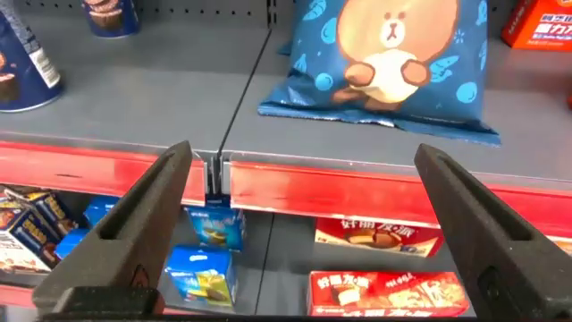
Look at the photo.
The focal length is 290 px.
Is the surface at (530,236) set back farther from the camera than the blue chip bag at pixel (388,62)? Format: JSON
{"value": false}

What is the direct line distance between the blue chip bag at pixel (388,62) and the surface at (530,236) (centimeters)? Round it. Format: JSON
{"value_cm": 21}

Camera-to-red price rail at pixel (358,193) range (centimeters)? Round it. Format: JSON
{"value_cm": 24}

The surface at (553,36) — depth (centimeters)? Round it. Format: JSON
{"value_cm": 40}

